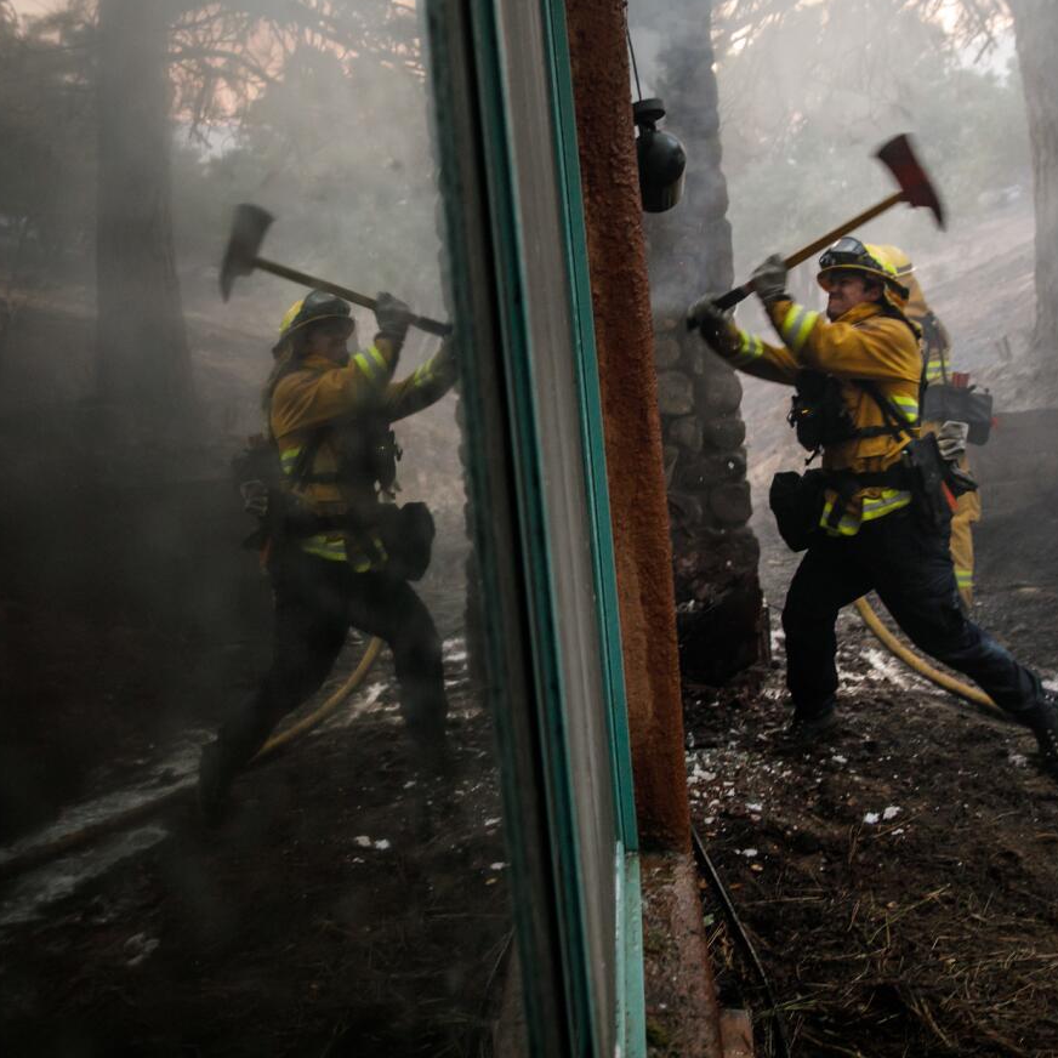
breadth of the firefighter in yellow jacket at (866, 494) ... 0.50 metres
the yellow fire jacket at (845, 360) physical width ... 0.49 metres
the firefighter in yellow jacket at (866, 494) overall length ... 1.77 metres
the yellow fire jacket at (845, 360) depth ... 3.10 metres
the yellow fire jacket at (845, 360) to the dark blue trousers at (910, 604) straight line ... 0.75 metres
